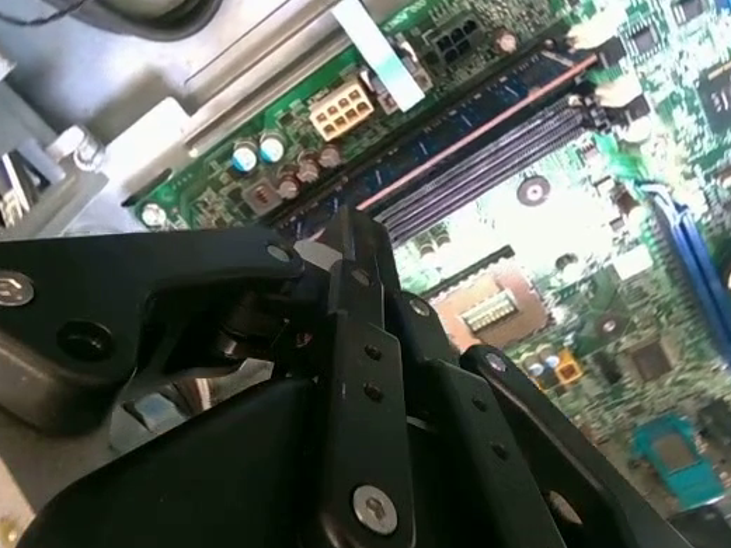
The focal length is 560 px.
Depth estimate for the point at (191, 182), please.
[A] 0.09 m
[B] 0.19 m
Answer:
B
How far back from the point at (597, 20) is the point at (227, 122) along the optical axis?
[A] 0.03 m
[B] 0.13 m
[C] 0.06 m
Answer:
A
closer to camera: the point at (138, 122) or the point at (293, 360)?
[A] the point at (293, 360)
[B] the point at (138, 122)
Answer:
A
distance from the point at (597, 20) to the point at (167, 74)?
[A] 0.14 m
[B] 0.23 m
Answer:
A
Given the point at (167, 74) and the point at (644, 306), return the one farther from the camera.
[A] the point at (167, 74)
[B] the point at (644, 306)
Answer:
B
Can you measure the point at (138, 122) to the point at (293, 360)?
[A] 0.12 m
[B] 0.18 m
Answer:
A
